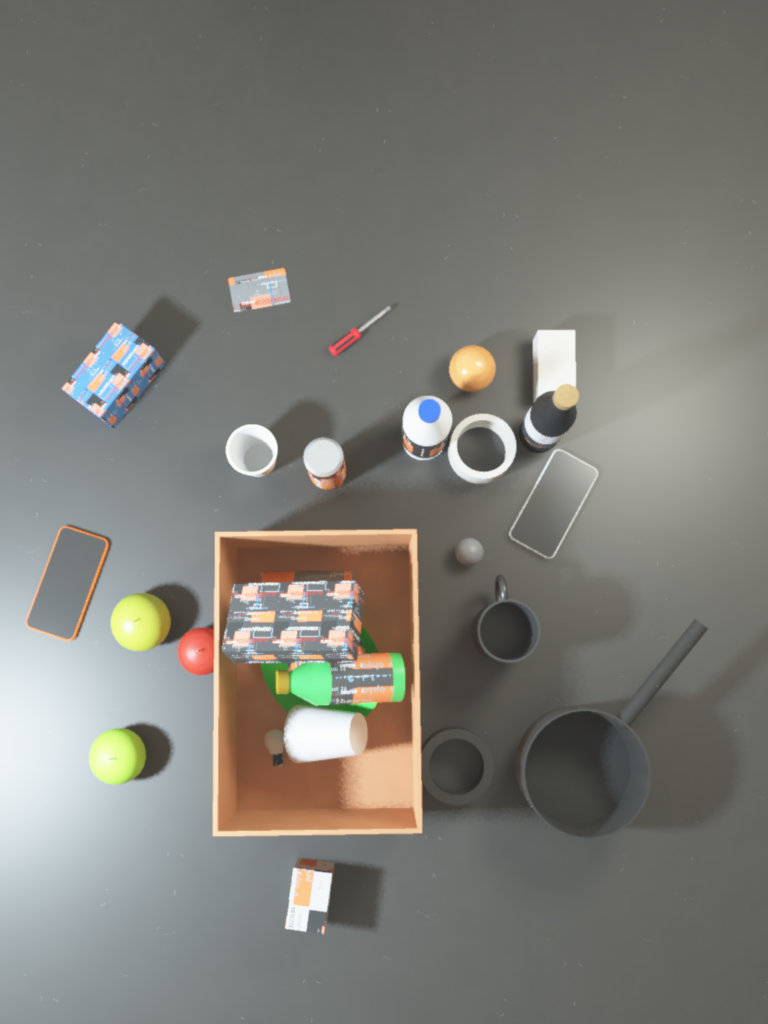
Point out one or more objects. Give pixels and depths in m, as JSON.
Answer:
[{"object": "bottle", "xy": [347, 680], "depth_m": 1.296}, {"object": "ball", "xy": [472, 368], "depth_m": 1.467}]

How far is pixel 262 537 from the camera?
4.432ft

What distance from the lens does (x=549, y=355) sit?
1486 millimetres

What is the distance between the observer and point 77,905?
143.5 cm

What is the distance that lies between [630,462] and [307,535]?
506mm

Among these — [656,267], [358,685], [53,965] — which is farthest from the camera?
[656,267]

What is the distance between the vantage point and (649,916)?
1.43 m

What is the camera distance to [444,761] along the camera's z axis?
1.46 meters

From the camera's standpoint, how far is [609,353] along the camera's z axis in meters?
1.54

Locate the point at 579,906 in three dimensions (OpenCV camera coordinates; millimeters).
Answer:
(272, 549, 1436)

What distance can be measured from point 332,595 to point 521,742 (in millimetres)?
371

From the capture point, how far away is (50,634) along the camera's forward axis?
4.838 ft

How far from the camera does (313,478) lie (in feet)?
4.71

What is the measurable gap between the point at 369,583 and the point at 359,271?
47.0cm

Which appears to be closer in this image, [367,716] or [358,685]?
[358,685]

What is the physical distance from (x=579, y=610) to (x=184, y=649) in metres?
0.56

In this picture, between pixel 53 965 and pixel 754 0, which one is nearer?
pixel 53 965

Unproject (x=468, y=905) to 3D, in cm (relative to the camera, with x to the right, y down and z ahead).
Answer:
(11.8, 54.7, 143.6)
